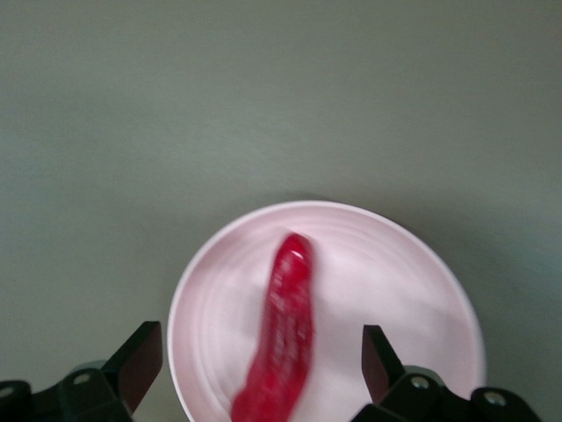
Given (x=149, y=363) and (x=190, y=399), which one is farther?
(x=190, y=399)

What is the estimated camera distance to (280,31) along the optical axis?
23.4 cm

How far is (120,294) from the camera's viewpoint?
26.7cm

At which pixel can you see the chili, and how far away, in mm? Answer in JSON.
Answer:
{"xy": [283, 338], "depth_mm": 214}

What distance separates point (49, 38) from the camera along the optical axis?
10.50 inches

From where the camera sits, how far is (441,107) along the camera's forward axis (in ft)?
0.713

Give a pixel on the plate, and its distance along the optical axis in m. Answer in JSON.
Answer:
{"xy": [399, 290], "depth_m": 0.215}

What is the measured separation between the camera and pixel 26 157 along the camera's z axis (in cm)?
27.6

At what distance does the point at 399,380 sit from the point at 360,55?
0.197 meters

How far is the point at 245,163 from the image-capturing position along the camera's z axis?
0.242m

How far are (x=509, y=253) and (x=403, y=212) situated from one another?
0.071 m

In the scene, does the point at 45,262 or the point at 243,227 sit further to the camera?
the point at 45,262

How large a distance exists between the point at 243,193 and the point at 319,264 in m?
0.073

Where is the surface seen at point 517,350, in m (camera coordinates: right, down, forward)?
(0.150, 0.087, 0.217)

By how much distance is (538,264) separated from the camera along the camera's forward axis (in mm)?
212

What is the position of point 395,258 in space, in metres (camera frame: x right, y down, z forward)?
(0.070, 0.027, 0.211)

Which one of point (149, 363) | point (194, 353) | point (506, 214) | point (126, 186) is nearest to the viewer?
point (149, 363)

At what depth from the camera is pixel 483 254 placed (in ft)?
0.712

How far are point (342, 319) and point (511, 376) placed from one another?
0.114 metres
